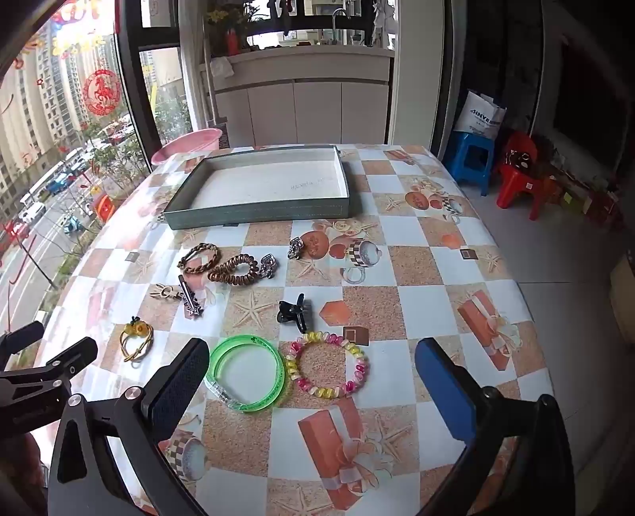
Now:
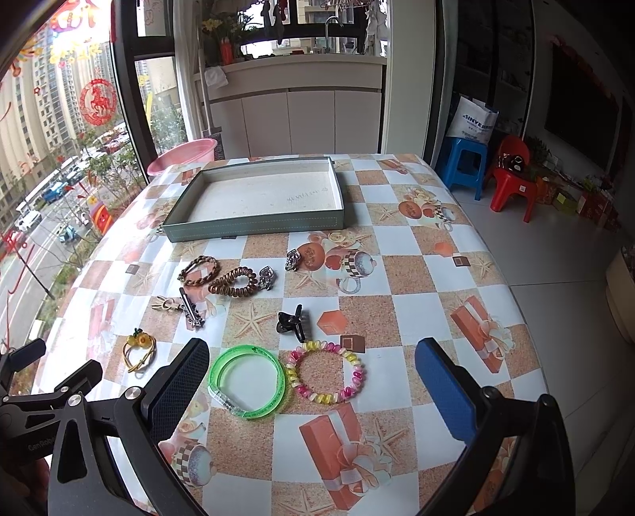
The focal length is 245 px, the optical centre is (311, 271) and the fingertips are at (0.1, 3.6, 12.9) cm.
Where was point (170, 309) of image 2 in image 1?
[169, 297]
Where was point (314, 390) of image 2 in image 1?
[315, 384]
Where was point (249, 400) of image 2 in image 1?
[247, 393]
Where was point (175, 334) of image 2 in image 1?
[173, 323]
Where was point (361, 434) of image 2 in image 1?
[362, 431]
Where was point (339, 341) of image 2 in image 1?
[341, 333]
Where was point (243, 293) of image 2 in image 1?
[243, 281]
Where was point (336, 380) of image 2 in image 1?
[338, 373]
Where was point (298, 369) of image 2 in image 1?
[298, 361]
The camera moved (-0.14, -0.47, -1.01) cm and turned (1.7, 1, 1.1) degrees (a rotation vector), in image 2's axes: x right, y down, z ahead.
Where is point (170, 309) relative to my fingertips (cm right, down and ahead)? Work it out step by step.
Same point in image 1: (169, 297)
Lens distortion: too large to triangulate
Depth by eye ≈ 27.2 cm
Right of the camera ≈ -17.9 cm
Down from the camera ≈ 4.9 cm
Offset = (right, down, depth) − fingertips = (-17.9, 4.9, 27.2) − (0.1, 3.6, 12.9) = (-18.0, 1.3, 14.3) cm
Is that point where the fingertips would close? no
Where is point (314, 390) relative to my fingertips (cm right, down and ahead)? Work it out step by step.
Same point in image 1: (315, 384)
Lens distortion: small
With the camera's turn undone = (315, 384) rotated by (-1.7, -1, -1.1) degrees = (313, 393)
Shift in y = 393 − 390 = 3 px, too small to triangulate
Depth by eye ≈ 21.0 cm
Right of the camera ≈ 0.3 cm
Down from the camera ≈ 11.2 cm
Offset = (right, down, depth) − fingertips = (0.3, 11.2, 21.0) − (0.1, 3.6, 12.9) = (0.2, 7.6, 8.1) cm
Is that point where the fingertips would close? no
